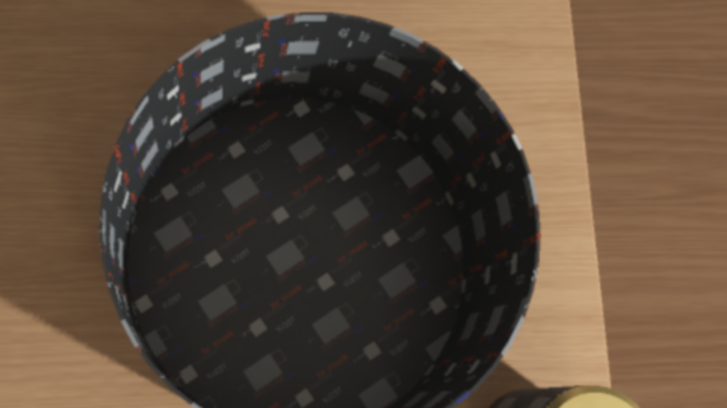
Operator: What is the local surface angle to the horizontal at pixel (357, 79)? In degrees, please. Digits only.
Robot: 89
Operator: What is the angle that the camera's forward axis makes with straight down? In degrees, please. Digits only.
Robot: 14
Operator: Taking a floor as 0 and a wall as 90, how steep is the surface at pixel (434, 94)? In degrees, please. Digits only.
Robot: 90
